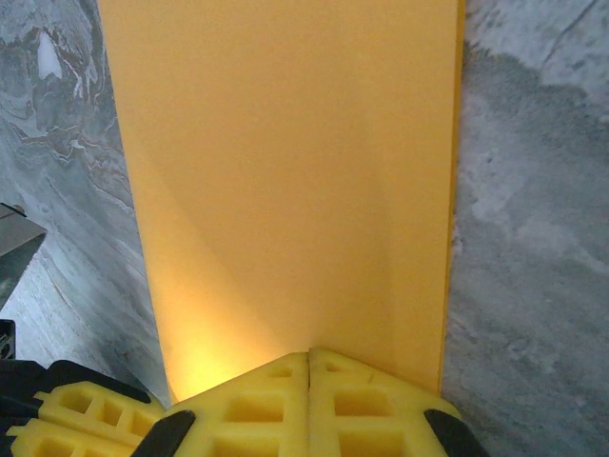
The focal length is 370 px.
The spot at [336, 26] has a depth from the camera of 7.2 centimeters.
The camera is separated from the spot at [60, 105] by 15.1 centimeters.
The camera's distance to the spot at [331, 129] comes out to 7.7 centimeters.
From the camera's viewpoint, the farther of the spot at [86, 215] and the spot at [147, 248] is the spot at [86, 215].
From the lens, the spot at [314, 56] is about 7.6 centimeters away.
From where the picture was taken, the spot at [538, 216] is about 6.0 centimeters away.
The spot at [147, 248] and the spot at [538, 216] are 11.7 centimeters apart.
